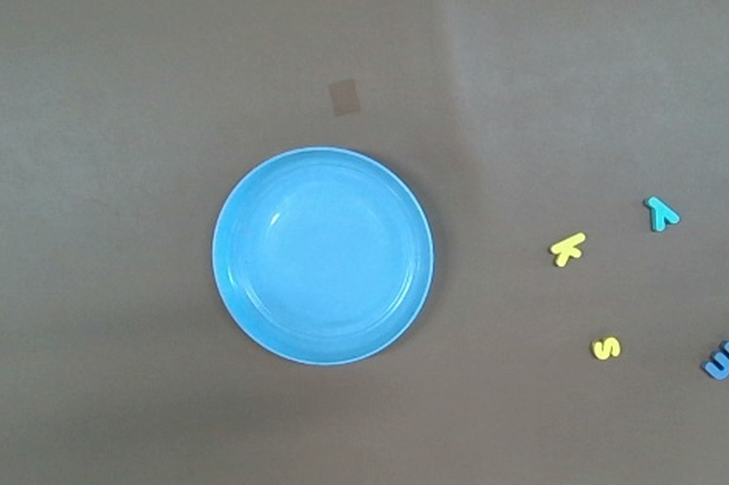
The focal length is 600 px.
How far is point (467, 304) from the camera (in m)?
0.574
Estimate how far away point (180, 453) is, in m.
0.590
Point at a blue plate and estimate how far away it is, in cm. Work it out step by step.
Position in the image: (324, 239)
Edges: (245, 177), (401, 333)
Apparent span = sqrt((401 - 245)^2 + (333 - 177)^2) = 221 px
True span ≈ 19.7 cm
Depth = focal length * true span / apparent span = 600 * 19.7 / 221 = 53.5 cm
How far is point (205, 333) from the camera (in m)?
0.572
